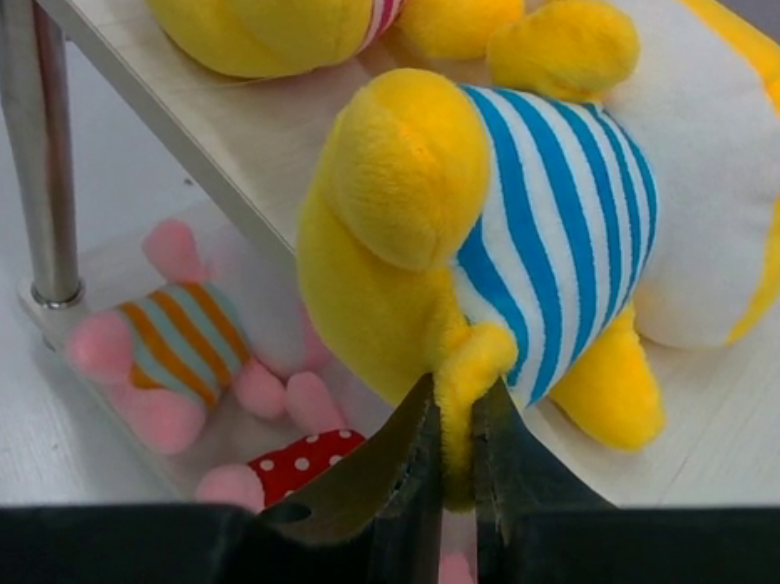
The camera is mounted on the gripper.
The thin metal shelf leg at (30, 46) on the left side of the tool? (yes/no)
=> Yes
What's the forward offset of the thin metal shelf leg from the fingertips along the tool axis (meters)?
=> 0.176
